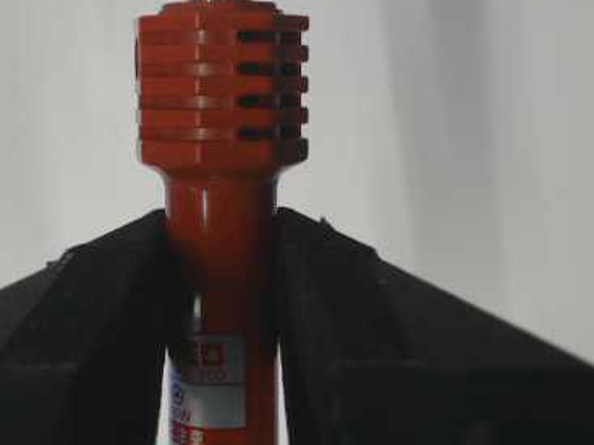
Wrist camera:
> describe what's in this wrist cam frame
Two black gripper fingers hold a red-orange cylindrical object with a ribbed, slotted upper section and a printed label lower down, against a blurry pale background.
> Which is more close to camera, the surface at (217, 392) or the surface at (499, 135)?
surface at (217, 392)
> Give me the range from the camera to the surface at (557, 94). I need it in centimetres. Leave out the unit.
23.9
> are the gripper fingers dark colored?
Yes, both fingers are black.
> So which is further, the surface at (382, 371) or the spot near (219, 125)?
spot near (219, 125)
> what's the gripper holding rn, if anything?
It's holding a red-orange cylindrical tool with a ribbed, slotted collar and a printed label.
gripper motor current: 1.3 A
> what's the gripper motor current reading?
1.3 A
